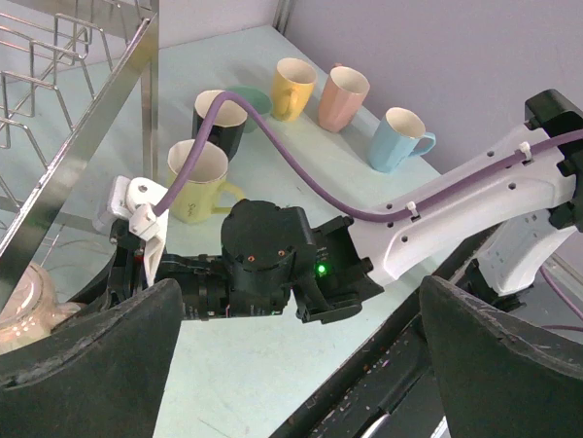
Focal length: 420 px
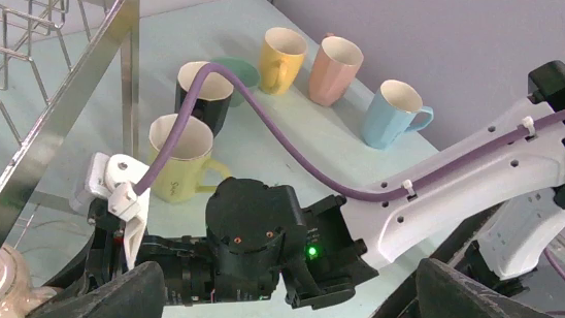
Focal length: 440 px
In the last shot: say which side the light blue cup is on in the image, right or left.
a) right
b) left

a

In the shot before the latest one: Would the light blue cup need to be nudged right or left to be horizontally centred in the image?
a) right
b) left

b

